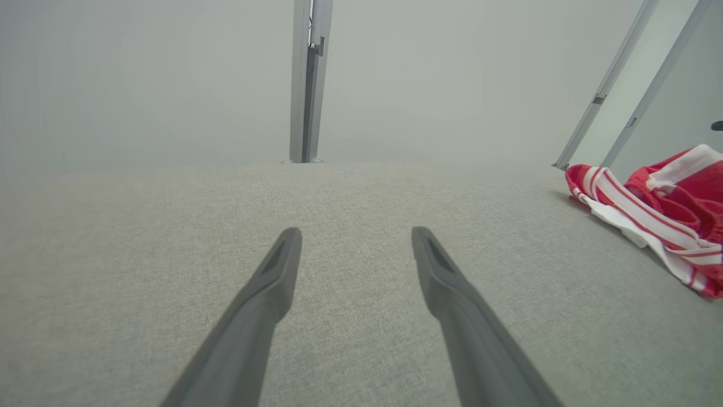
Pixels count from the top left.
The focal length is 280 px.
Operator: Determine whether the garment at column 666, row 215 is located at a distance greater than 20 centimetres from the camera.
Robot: Yep
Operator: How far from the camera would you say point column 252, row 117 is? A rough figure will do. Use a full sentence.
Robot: Seen from the camera, point column 252, row 117 lies at a depth of 59 centimetres.
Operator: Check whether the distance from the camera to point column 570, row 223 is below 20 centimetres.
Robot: Nope
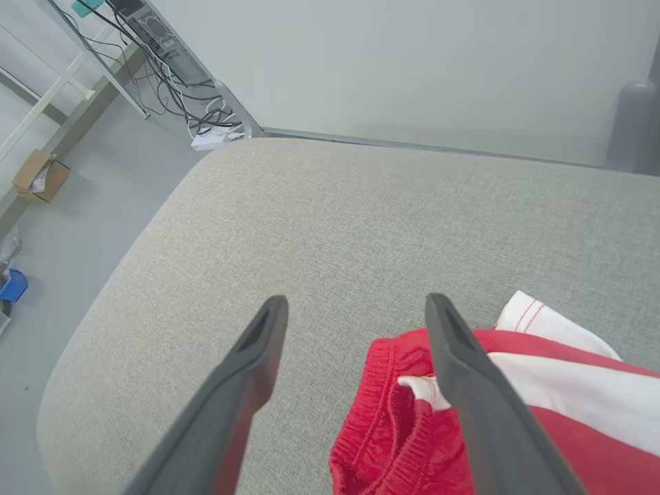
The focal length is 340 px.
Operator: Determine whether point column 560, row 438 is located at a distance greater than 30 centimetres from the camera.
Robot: Nope
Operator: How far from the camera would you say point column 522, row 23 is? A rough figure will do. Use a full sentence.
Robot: Seen from the camera, point column 522, row 23 lies at a depth of 43 centimetres.
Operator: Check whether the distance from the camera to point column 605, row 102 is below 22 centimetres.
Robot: Nope
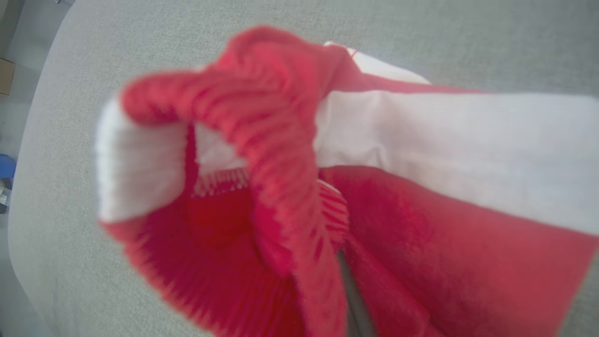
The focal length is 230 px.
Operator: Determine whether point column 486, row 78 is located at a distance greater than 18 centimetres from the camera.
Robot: Nope
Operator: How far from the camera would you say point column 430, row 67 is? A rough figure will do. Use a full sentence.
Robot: Seen from the camera, point column 430, row 67 lies at a depth of 12 centimetres.
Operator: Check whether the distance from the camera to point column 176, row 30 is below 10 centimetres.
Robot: Nope
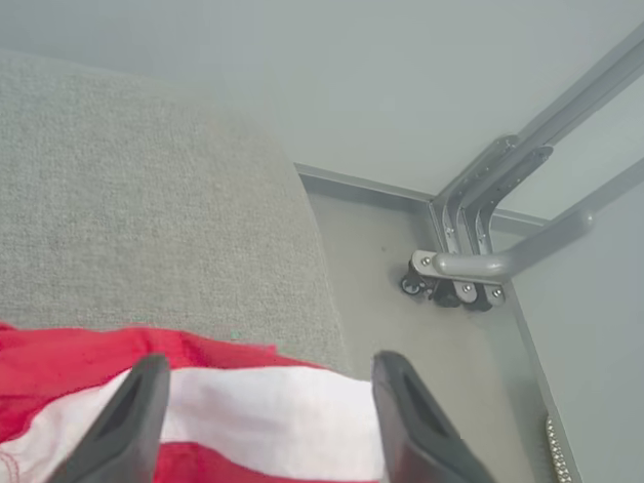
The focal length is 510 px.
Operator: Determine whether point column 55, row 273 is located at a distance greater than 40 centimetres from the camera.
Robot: Nope
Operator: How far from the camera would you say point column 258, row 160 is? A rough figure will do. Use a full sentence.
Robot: Seen from the camera, point column 258, row 160 lies at a depth of 38 centimetres.
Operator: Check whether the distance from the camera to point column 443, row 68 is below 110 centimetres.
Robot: Yep
